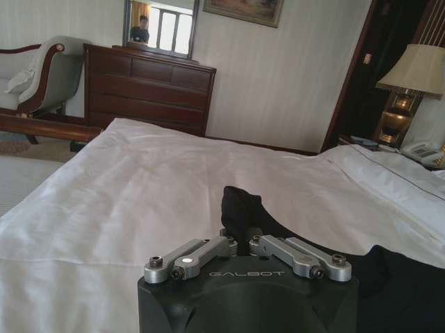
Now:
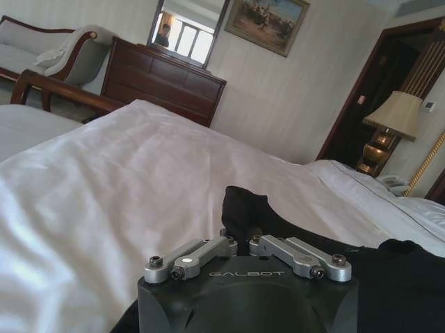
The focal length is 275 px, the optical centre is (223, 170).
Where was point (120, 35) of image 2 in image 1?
[92, 41]
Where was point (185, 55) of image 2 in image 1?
[168, 45]
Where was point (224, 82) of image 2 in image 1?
[214, 70]
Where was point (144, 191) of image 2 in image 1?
[115, 309]
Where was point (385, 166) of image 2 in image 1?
[408, 132]
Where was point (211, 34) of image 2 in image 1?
[191, 17]
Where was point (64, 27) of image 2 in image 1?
[29, 43]
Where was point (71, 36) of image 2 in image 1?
[37, 53]
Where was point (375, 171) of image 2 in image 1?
[398, 139]
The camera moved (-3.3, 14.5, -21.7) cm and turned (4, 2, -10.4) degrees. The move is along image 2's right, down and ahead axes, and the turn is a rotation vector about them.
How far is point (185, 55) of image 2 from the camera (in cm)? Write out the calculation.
Same point in image 1: (168, 45)
Lens distortion: small
With the camera's turn undone = (168, 45) rotated by (-4, -2, 10.4) degrees = (181, 58)
Parallax in x = 181 - 185 = -4 px, too small to triangulate
Depth by eye ≈ 311.1 cm
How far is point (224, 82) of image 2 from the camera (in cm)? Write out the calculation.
Same point in image 1: (214, 70)
Lens distortion: small
With the camera's turn undone = (214, 70) rotated by (-4, -2, 10.4) degrees = (221, 90)
Parallax in y = 90 - 82 = 8 px, too small to triangulate
Depth by eye ≈ 284.1 cm
